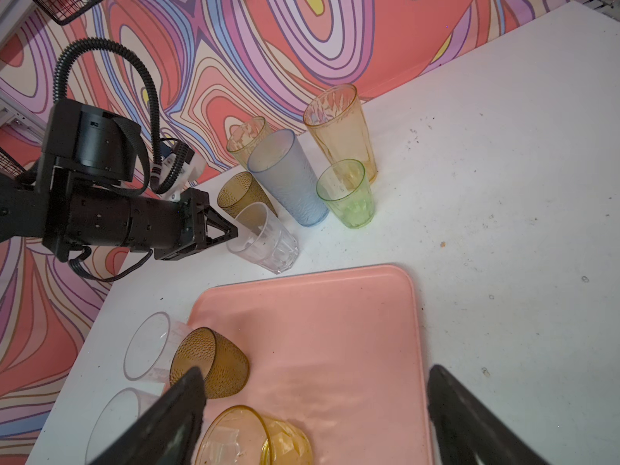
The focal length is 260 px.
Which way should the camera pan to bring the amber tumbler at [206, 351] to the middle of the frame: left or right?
left
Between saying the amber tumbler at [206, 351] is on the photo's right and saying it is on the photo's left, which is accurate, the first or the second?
the second
